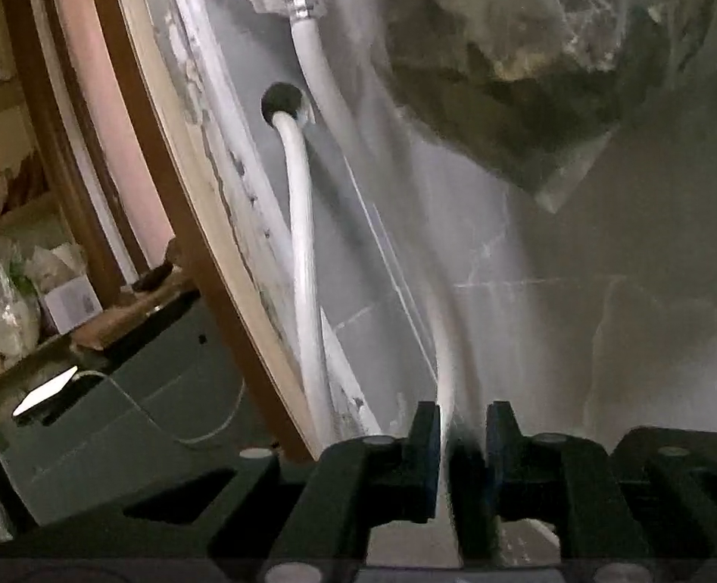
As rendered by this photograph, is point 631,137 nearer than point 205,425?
Yes

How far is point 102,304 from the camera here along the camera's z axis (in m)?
1.518

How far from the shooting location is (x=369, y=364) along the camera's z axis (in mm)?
582

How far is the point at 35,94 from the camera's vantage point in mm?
1399

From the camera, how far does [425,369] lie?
0.617 m

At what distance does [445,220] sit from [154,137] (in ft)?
1.011

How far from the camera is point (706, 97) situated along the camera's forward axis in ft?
0.896

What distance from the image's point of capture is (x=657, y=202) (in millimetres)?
332

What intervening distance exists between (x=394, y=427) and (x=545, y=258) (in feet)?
0.874

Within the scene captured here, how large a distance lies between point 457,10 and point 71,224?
1.592 meters

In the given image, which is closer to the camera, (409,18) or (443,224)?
(409,18)

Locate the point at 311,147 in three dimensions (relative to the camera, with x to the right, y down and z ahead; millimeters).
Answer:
(-49, -141, 542)

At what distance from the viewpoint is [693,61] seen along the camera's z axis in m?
0.185

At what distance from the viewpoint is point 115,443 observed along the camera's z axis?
78.0 centimetres

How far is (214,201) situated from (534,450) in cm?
46.9

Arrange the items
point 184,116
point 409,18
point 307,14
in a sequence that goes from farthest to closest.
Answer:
point 184,116, point 307,14, point 409,18

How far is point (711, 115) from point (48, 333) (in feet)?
5.402

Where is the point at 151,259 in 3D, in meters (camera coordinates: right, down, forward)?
(-0.560, -0.080, 1.434)

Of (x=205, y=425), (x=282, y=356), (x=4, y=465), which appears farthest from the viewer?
(x=205, y=425)

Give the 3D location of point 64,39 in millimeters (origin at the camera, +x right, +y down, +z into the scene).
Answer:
(-866, -687, 1320)

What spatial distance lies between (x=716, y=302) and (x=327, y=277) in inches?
14.11

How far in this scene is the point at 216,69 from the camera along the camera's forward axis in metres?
0.496

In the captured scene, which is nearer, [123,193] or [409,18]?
[409,18]
